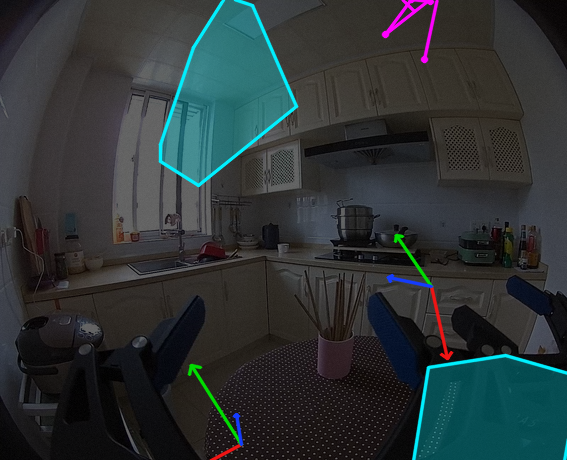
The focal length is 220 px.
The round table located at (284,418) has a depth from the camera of 0.30 m.
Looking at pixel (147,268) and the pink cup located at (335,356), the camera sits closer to the pink cup located at (335,356).
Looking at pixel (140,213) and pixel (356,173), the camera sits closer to pixel (140,213).
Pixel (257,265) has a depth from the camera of 1.65 m.
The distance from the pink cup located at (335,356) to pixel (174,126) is 2.14 m.
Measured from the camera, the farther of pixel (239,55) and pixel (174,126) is pixel (174,126).
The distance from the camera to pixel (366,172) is 1.73 m.
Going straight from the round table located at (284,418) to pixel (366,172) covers 1.82 m.
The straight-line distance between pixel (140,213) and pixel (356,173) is 1.86 m.
